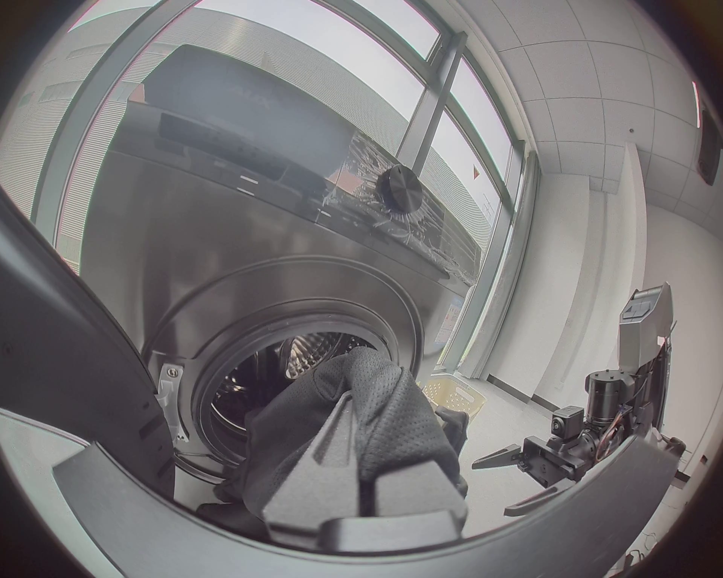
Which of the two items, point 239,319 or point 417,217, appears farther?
point 417,217

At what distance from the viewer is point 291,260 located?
181 mm

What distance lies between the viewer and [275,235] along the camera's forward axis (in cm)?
16.4

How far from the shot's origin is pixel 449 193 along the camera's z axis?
47.98 inches

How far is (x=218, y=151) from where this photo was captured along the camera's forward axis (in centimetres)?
11.4

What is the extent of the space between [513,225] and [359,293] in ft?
7.908

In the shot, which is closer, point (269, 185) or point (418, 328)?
point (269, 185)

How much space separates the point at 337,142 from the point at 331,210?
0.071m

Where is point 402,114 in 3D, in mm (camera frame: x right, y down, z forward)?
(250, -1035, 912)

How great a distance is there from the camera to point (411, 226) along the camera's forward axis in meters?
0.238

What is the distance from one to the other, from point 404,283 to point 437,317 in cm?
13.0

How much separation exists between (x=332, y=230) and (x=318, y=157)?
0.235ft

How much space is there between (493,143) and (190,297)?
7.759ft

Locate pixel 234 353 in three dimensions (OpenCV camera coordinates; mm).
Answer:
(-130, 68, 175)

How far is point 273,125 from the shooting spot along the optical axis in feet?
0.415

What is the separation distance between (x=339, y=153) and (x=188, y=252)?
164 mm

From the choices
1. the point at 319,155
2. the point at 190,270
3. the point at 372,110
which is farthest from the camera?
the point at 372,110

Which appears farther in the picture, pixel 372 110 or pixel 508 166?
pixel 508 166

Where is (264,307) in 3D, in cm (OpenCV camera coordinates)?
(-9.8, 2.0, 18.5)

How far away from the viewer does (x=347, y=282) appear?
22.9 cm

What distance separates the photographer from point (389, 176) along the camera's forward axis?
0.645 ft

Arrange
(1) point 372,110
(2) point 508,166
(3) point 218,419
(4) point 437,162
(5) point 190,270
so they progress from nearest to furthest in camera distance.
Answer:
(5) point 190,270 < (3) point 218,419 < (1) point 372,110 < (4) point 437,162 < (2) point 508,166

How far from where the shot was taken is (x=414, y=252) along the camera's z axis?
26.0 centimetres
